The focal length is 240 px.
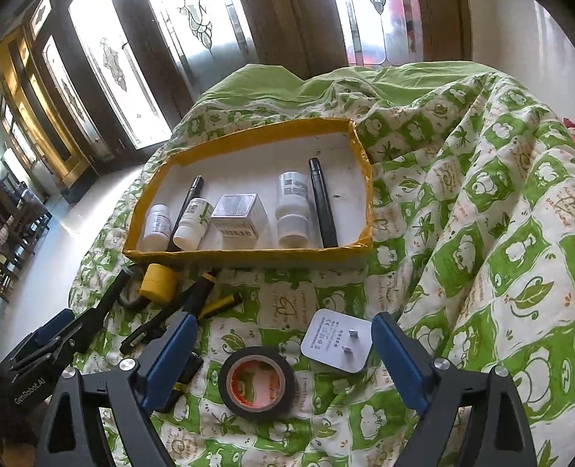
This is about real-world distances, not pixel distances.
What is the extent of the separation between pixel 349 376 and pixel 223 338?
11.2 cm

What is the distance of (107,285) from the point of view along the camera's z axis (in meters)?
0.24

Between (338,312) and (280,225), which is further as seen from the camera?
(280,225)

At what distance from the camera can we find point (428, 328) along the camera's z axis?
0.402 feet

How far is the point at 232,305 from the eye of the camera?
20.5 centimetres

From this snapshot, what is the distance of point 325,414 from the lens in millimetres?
128

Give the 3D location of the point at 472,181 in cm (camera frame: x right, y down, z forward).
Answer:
(14.5, -4.3, 14.0)

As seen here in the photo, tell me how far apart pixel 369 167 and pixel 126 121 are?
6.572 feet

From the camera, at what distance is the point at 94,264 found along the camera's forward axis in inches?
10.80

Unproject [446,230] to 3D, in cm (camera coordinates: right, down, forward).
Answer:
(12.0, -0.4, 14.9)

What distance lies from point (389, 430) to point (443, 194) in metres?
0.20

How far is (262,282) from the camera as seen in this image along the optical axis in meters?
0.21

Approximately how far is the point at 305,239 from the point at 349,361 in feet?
0.35

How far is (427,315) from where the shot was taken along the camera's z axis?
0.13m

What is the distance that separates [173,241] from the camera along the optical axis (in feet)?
0.79

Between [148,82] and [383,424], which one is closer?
[383,424]

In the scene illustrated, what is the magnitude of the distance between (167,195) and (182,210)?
0.07 metres

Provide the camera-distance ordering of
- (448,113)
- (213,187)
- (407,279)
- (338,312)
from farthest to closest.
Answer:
(213,187) → (448,113) → (338,312) → (407,279)

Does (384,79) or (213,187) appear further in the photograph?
(384,79)

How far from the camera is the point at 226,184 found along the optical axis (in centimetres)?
31.5

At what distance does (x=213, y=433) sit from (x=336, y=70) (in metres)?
0.65

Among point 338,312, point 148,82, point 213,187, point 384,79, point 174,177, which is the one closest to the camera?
point 338,312

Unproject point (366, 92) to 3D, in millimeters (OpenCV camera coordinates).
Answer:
(128, -231, 317)
